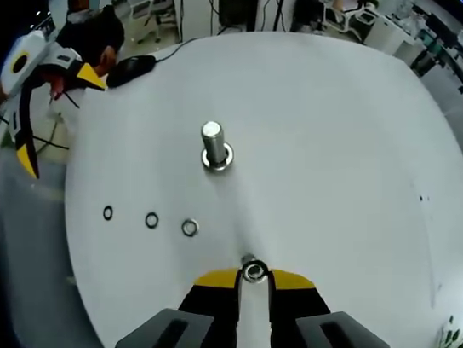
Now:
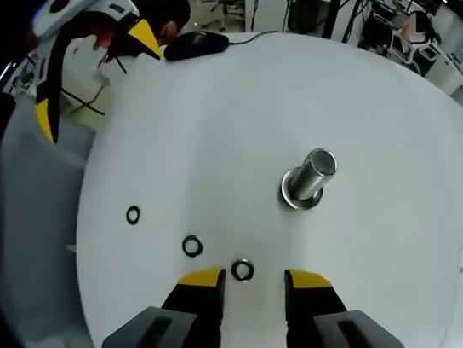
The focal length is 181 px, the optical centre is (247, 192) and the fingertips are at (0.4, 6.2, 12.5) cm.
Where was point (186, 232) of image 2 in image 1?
[148, 211]
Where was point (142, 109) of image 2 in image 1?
[98, 134]
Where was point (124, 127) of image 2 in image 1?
[88, 152]
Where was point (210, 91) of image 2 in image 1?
[147, 106]
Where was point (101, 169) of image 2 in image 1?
[77, 188]
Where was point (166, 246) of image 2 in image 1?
[136, 228]
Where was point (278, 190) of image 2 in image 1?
[202, 162]
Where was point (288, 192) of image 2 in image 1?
[208, 160]
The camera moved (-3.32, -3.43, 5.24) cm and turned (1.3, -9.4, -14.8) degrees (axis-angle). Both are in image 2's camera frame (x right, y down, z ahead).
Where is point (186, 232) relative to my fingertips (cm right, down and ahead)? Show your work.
In image 1: (148, 211)
Lens distortion: too large to triangulate
Depth ≈ 15.0 cm
Right of the camera ≈ -5.4 cm
Down from the camera ≈ 3.5 cm
Offset = (right, down, depth) - fingertips = (-5.4, 3.5, 15.0) - (0.4, 6.2, 12.5) = (-5.8, -2.7, 2.5) cm
Would the fingertips close on that exact spot? no
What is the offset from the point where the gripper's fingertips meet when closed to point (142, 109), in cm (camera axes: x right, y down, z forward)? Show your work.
In image 1: (98, 134)
Lens distortion: too large to triangulate
Depth ≈ 19.5 cm
Right of the camera ≈ -14.2 cm
Down from the camera ≈ -11.1 cm
Offset = (right, down, depth) - fingertips = (-14.2, -11.1, 19.5) - (0.4, 6.2, 12.5) = (-14.6, -17.3, 7.0) cm
Would the fingertips close on that exact spot? no
